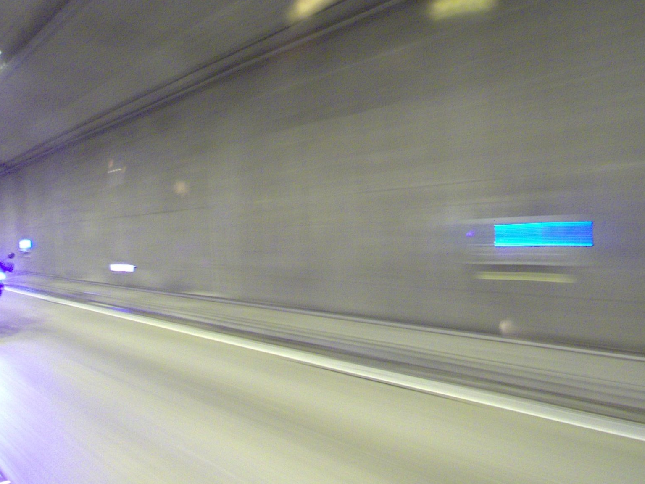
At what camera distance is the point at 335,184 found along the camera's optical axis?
7141mm

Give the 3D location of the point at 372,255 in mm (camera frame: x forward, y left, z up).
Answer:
(6675, -784, -209)

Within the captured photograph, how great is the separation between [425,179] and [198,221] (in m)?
5.53

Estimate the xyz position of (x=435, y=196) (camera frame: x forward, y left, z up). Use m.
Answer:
(6.00, -1.58, 0.62)

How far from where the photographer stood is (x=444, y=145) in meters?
5.86

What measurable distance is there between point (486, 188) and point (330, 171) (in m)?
2.54

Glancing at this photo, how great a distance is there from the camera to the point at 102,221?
12658 millimetres

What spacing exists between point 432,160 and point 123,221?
369 inches

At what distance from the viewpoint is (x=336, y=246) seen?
7.08m

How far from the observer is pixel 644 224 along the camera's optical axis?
462 centimetres

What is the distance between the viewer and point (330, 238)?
7152 mm

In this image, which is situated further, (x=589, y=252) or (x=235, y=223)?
(x=235, y=223)

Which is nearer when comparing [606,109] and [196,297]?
[606,109]

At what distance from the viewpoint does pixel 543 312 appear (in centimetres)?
523

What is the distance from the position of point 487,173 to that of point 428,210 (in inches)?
36.5

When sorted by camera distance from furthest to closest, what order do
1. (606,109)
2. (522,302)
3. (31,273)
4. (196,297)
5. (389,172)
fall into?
(31,273) → (196,297) → (389,172) → (522,302) → (606,109)

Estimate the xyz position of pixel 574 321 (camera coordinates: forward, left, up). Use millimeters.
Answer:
(4998, -2889, -883)

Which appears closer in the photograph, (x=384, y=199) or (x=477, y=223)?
(x=477, y=223)

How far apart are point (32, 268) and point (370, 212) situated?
55.9 ft

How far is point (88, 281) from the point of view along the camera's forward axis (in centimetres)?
1360

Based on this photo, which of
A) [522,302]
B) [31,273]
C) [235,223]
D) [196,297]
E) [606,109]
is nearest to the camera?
[606,109]

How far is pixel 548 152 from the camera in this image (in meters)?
5.12

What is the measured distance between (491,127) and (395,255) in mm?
2160
